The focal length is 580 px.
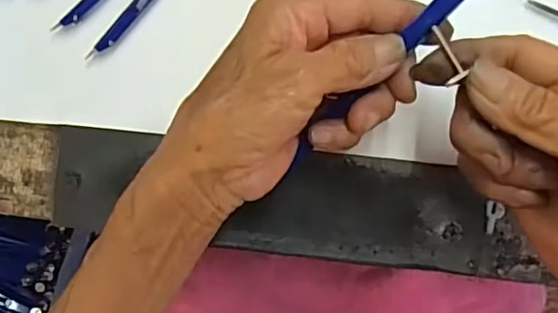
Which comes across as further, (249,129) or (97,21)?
(97,21)

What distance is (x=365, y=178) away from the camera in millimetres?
294

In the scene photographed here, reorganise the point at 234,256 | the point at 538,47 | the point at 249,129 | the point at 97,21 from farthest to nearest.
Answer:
the point at 234,256, the point at 97,21, the point at 538,47, the point at 249,129

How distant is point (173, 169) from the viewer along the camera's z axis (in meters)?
0.215

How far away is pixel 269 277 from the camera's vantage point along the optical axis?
34.9 centimetres

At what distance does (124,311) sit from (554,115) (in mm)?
181

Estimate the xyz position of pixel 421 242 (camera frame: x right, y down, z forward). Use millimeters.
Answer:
(69, 42, 296)

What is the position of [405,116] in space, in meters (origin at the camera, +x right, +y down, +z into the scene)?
(0.063, -0.020, 0.299)

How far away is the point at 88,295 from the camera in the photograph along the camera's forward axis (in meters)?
0.232

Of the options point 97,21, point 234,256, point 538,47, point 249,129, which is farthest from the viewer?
point 234,256

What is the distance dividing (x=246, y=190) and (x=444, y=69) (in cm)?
9.5

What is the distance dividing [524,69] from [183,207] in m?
0.145

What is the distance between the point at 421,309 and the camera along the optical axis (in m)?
0.373

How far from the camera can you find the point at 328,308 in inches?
14.08

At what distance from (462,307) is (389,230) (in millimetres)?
123

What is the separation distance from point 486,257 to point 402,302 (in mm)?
77

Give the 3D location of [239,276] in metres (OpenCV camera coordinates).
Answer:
(-0.024, 0.071, 0.350)

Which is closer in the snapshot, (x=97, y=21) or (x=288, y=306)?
(x=97, y=21)

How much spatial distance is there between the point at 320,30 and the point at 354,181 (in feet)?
0.292

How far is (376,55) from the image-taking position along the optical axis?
0.239 meters

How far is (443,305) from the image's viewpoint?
0.377 metres

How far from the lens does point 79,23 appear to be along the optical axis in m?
0.293

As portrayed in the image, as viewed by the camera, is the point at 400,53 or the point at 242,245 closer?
the point at 400,53
